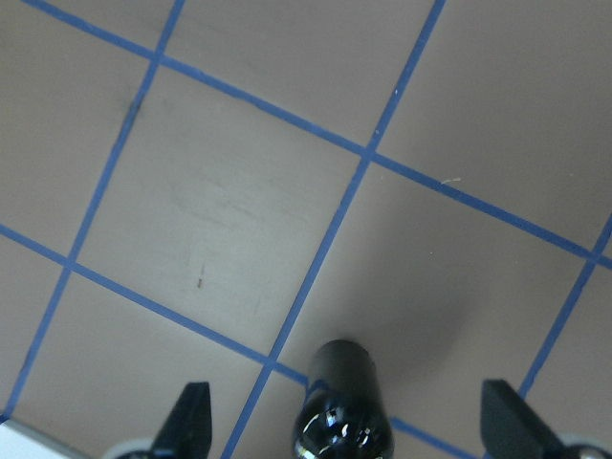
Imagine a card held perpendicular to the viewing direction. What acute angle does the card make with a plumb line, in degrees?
84 degrees
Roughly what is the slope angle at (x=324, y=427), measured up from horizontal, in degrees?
35 degrees
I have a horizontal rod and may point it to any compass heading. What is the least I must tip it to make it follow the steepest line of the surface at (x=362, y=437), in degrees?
36 degrees
